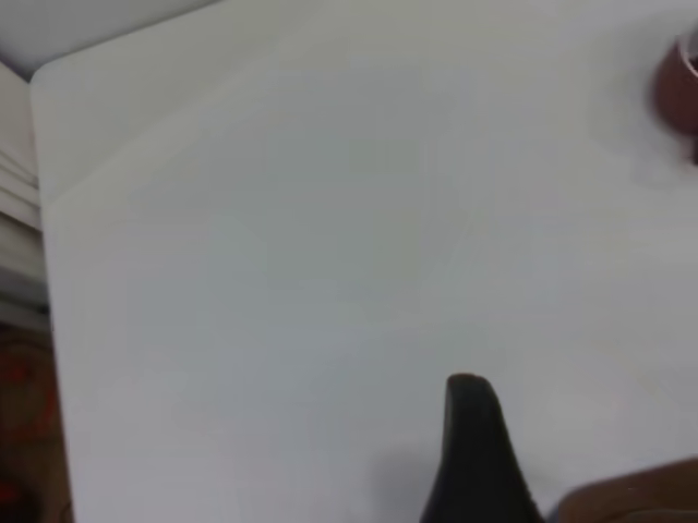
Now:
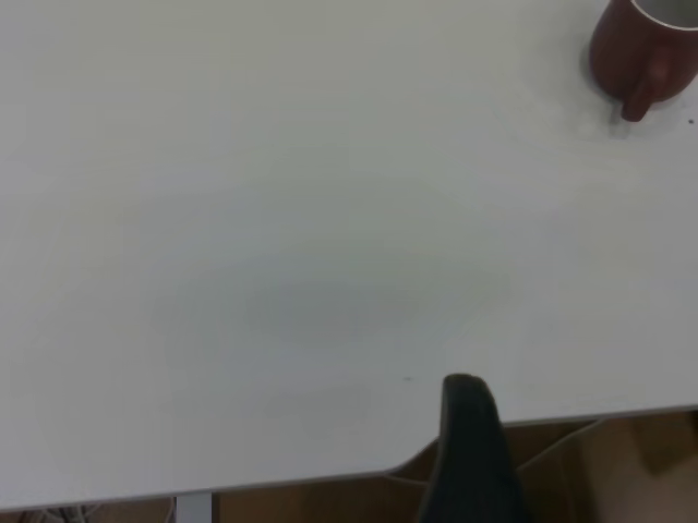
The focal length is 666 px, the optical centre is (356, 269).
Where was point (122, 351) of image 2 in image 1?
[302, 469]
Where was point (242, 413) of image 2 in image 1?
[407, 506]
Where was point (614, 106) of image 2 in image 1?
[682, 144]
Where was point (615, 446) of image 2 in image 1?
out of view
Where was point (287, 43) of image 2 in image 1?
[362, 151]
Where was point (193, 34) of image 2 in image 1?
[280, 163]
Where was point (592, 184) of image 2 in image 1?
[673, 234]
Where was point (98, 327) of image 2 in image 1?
[279, 453]
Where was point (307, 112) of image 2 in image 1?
[395, 219]
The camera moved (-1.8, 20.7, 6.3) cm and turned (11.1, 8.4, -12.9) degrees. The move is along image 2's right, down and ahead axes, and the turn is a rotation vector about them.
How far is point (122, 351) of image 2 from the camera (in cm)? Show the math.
Match in image 1: (302, 469)
Lens distortion: small
Without the rotation = (302, 469) rotated by (-11.1, -8.4, 12.9) degrees = (129, 596)
Parallax in y = 596 - 351 = 245 px
Pixels from centre = 596 - 269 = 327 px
Depth = (focal length * move down - pixels from centre * move ahead) / parallax = (666 * 20.7 - 327 * 6.3) / 245 = (13786.2 - 2060.1) / 245 = 11726.1 / 245 = 47.9 cm
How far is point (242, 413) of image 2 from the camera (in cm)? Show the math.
Match in image 1: (407, 506)
Lens distortion: small
Without the rotation = (407, 506) rotated by (-11.1, -8.4, 12.9) degrees = (235, 660)
Parallax in y = 660 - 413 = 247 px
Pixels from centre = 660 - 269 = 391 px
Depth = (focal length * move down - pixels from centre * move ahead) / parallax = (666 * 20.7 - 391 * 6.3) / 247 = (13786.2 - 2463.3) / 247 = 11322.9 / 247 = 45.8 cm
